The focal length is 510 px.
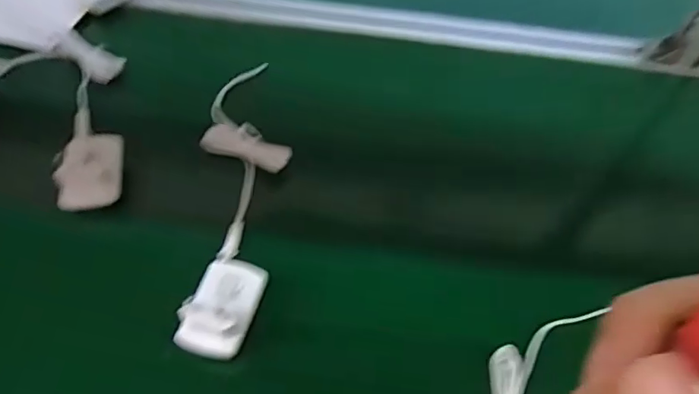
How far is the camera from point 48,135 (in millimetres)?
530

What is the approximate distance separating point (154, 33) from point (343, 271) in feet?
1.033

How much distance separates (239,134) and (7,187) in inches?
9.44

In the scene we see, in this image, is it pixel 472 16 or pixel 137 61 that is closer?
pixel 137 61

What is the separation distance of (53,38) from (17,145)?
0.360 feet

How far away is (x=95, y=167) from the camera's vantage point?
37.1 cm

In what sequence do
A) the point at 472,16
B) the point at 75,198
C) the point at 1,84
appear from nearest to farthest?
1. the point at 75,198
2. the point at 1,84
3. the point at 472,16

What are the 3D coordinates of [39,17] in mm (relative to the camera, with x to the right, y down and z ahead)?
(-307, -177, 510)

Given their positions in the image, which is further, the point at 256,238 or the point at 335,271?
the point at 335,271

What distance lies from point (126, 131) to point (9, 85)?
14.2cm

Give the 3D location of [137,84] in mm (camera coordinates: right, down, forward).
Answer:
(-202, -107, 490)

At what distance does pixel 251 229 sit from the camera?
0.435 meters

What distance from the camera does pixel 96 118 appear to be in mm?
442

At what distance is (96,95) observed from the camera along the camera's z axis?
461 mm

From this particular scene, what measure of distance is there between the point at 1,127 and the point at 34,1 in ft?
0.456

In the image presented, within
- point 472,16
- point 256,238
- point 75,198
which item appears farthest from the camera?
point 472,16

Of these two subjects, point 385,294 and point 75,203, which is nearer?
point 75,203

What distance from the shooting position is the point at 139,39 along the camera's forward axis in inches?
20.64

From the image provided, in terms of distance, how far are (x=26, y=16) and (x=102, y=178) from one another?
25.3 centimetres

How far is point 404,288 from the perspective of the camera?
0.510m

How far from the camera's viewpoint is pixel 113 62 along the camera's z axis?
0.483m

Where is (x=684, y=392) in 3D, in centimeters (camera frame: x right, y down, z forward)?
(6.8, 4.0, 10.5)

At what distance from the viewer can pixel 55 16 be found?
520 mm
